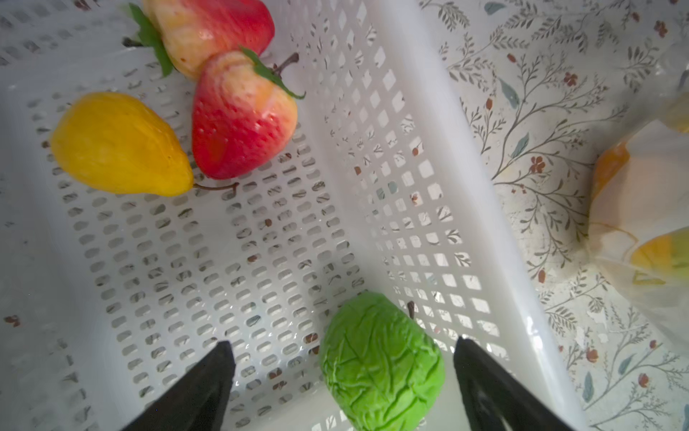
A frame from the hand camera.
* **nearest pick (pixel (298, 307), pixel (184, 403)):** pixel (184, 403)
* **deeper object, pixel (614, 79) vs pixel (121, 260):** pixel (614, 79)
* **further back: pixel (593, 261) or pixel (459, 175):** pixel (593, 261)
